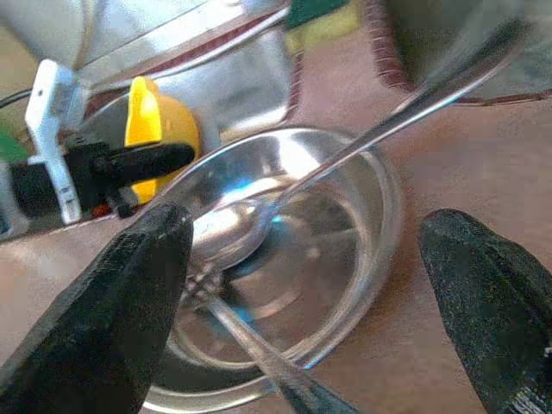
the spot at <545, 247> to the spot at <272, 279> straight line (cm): 11
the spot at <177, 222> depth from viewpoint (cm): 9
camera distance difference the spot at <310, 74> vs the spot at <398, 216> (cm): 16
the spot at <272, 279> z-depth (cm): 17
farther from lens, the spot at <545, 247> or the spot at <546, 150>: spot at <546, 150>
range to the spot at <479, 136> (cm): 16
